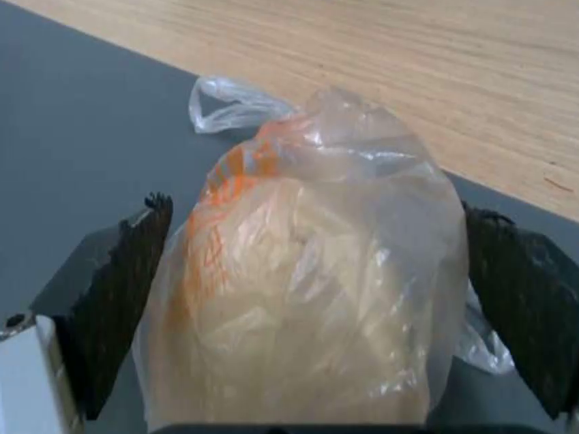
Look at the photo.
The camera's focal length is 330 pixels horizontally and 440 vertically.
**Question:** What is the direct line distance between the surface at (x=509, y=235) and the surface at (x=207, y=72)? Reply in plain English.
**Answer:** The estimated distance from the surface at (x=207, y=72) to the surface at (x=509, y=235) is 17.6 cm.

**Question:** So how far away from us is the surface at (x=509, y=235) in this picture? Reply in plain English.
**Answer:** The estimated depth of the surface at (x=509, y=235) from the camera is 9.3 cm.

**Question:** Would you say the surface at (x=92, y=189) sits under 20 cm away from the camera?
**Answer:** yes

